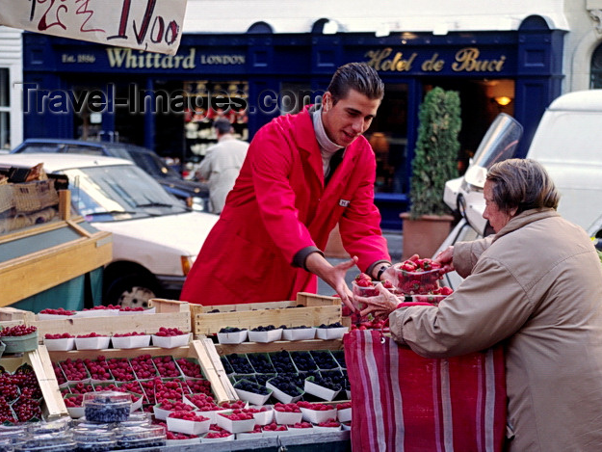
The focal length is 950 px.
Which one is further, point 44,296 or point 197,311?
point 44,296

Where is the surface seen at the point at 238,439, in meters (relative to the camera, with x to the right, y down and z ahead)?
(-0.24, 0.81, 3.61)

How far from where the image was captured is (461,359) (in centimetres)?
360

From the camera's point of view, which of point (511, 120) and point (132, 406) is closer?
point (132, 406)

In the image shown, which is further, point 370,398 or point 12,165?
point 12,165

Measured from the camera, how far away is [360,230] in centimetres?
497

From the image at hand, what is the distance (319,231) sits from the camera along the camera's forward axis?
4977 mm

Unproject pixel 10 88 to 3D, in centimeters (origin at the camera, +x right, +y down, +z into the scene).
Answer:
(-611, -289, 1988)

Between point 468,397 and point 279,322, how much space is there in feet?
4.40

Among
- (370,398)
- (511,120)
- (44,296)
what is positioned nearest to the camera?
(370,398)

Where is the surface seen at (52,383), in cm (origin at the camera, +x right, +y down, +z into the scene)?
(-103, 65, 392)

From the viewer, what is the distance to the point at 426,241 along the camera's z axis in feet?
45.6

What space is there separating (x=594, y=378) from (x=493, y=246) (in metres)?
0.58

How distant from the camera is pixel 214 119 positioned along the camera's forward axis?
19.1 metres

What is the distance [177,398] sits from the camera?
4047mm

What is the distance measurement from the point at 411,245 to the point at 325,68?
197 inches

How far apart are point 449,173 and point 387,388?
10578mm

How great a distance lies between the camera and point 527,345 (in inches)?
135

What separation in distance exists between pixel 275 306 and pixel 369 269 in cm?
52

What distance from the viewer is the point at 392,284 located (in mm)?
4218

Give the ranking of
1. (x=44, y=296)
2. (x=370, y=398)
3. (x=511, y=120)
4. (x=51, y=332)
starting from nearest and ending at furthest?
1. (x=370, y=398)
2. (x=51, y=332)
3. (x=44, y=296)
4. (x=511, y=120)

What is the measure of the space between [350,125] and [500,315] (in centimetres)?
141

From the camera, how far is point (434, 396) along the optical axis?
11.9 feet
